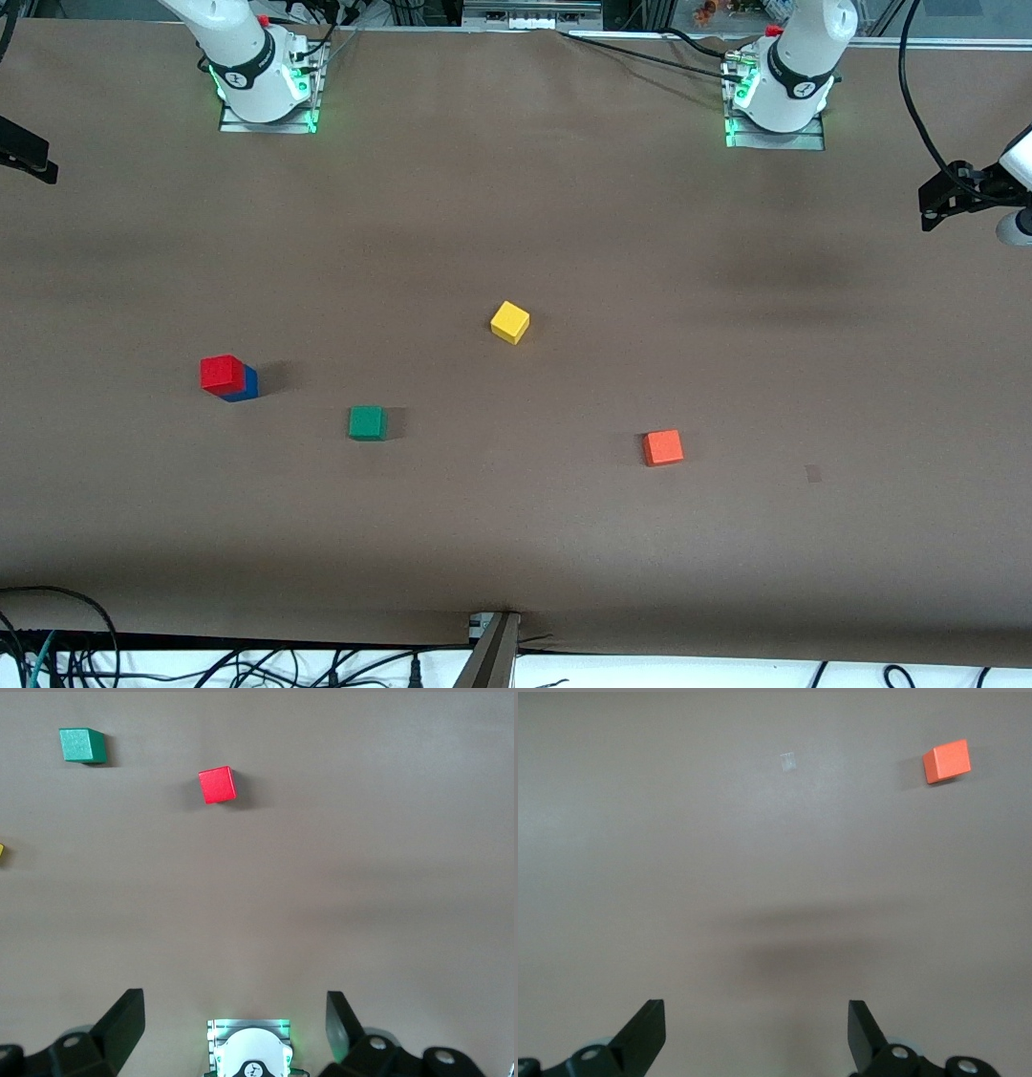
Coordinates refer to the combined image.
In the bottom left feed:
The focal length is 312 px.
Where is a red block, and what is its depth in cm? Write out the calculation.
Pixel: (218, 786)
Edge pixels: (213, 768), (221, 802)
Size in pixels = √((221 − 213)² + (802 − 768)²) = 35 px
True size ≈ 5.6 cm
Distance from the camera = focal length × true size / size in pixels = 312 × 5.6 / 35 = 49.9 cm
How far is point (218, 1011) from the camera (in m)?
0.71
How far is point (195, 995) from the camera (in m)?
0.70
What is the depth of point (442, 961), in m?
0.69
